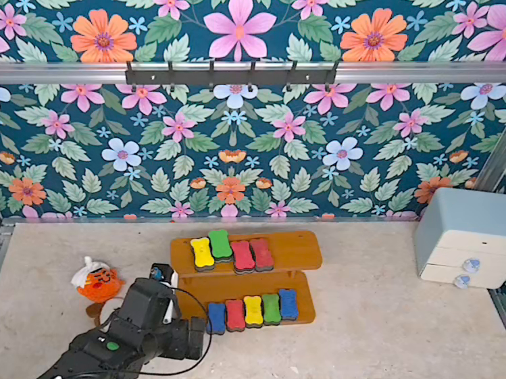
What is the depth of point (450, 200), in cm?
105.6
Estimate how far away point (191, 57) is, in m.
0.95
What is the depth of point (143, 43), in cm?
92.5
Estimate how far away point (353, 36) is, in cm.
92.1
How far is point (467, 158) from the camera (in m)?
1.14
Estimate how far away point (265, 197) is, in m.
1.22
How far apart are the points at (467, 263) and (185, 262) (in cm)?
59.3
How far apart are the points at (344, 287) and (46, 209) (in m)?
0.75
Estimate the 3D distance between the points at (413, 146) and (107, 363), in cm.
87.3
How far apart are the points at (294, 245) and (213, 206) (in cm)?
32.1
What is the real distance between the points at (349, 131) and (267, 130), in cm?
18.0
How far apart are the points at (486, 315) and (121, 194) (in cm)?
86.8
